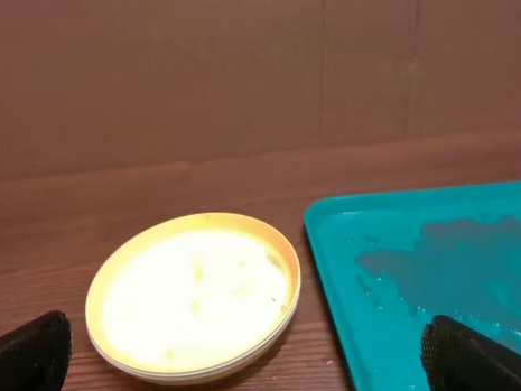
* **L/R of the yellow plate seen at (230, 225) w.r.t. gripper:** Left.
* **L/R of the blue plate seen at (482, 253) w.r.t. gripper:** Right.
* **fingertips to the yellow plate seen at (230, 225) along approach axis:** 0.263m.
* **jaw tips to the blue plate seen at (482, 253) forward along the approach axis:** 0.222m.
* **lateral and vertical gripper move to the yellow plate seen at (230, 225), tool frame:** 0.019m to the left, then 0.118m down.
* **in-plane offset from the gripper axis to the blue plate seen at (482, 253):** 0.226m to the right, then 0.126m down.
